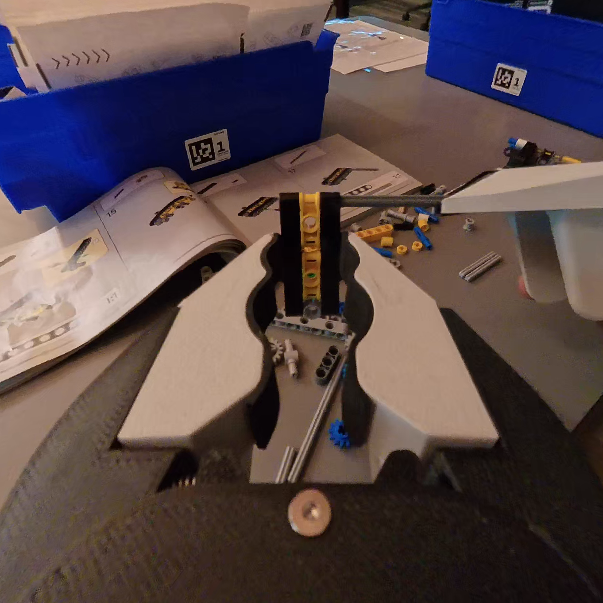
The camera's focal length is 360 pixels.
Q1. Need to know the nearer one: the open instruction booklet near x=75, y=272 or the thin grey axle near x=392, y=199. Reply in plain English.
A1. The thin grey axle, it seems.

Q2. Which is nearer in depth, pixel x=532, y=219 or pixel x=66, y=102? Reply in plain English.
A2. Pixel x=532, y=219 is the nearer one.

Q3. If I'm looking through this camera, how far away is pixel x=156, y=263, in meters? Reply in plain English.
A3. Its depth is about 0.231 m.

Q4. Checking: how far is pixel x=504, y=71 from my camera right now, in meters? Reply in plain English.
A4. Pixel x=504, y=71 sits about 0.416 m away.

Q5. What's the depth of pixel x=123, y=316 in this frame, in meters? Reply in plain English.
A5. Depth: 0.221 m.

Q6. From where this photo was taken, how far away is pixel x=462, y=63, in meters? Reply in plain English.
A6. Looks like 0.453 m.

